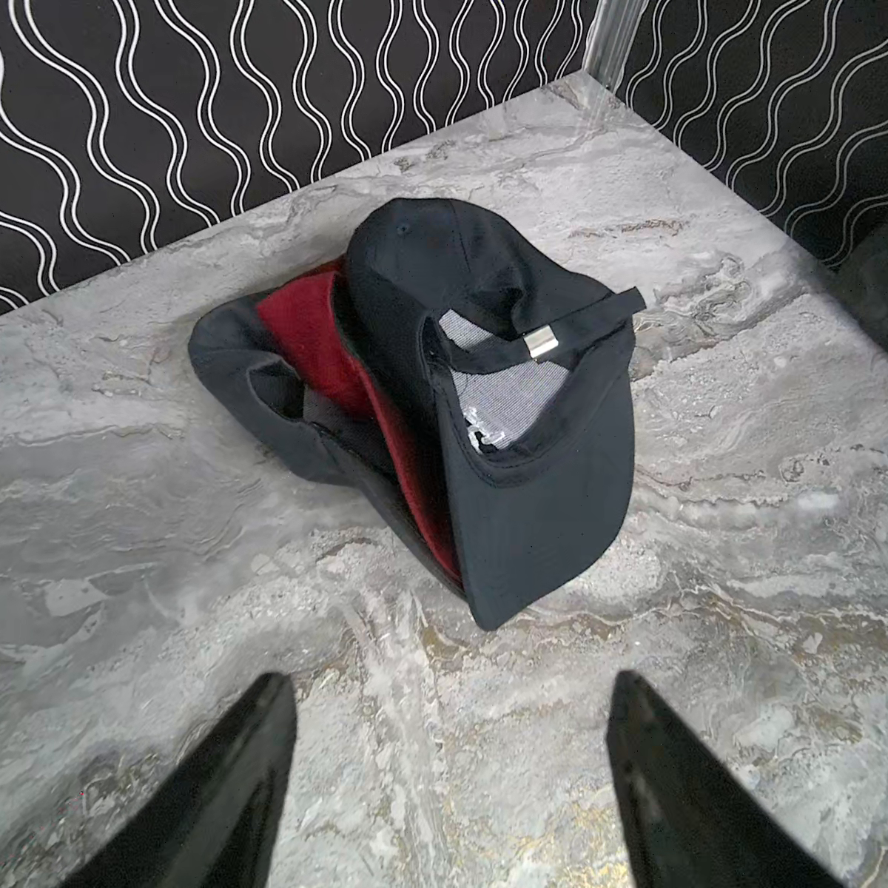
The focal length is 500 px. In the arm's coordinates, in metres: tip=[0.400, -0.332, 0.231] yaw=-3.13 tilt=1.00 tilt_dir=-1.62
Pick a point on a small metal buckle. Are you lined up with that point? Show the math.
Small metal buckle: pixel (539, 340)
Spot straight below the gripper: (419, 718)
Error right in the image ~ 0.070 m
Error up in the image ~ 0.202 m
Image right, in the arm's axes = (cos(yaw), sin(yaw)) = (cos(-3.13), sin(-3.13)) = (-1.000, -0.012)
Image up, in the arm's axes = (-sin(yaw), cos(yaw)) = (0.012, -1.000)
Move = error right * image right + error up * image up = 0.070 * (-1.000, -0.012) + 0.202 * (0.012, -1.000) = (-0.068, -0.203) m
New position = tip + move = (0.400, -0.332) + (-0.068, -0.203) = (0.332, -0.535) m
Length of the move = sqrt((-0.068)**2 + (-0.203)**2) = 0.214 m
Lined up (within 0.02 m)? 0.214 >= 0.02, so no
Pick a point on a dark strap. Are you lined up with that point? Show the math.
Dark strap: pixel (593, 322)
Spot straight below the gripper: (419, 718)
Error right in the image ~ 0.104 m
Error up in the image ~ 0.211 m
Image right, in the arm's axes = (cos(yaw), sin(yaw)) = (cos(-3.13), sin(-3.13)) = (-1.000, -0.012)
Image up, in the arm's axes = (-sin(yaw), cos(yaw)) = (0.012, -1.000)
Move = error right * image right + error up * image up = 0.104 * (-1.000, -0.012) + 0.211 * (0.012, -1.000) = (-0.101, -0.212) m
New position = tip + move = (0.400, -0.332) + (-0.101, -0.212) = (0.299, -0.544) m
Length of the move = sqrt((-0.101)**2 + (-0.212)**2) = 0.235 m
Lined up (within 0.02 m)? 0.235 >= 0.02, so no
